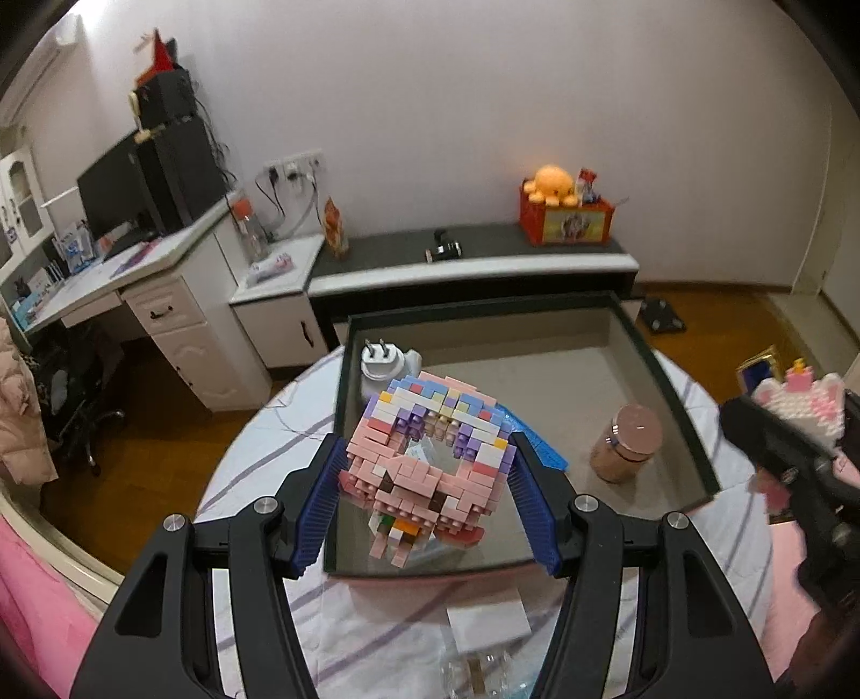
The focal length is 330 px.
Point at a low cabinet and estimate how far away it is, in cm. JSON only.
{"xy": [473, 268], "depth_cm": 101.4}
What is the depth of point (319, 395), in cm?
32.5
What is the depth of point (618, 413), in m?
0.210
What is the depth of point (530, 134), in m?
0.991
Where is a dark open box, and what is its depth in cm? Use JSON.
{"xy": [667, 387], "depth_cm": 22.3}
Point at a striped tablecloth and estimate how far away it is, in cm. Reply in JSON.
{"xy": [258, 462], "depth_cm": 27.3}
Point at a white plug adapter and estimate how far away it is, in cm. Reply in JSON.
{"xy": [385, 363], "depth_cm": 26.9}
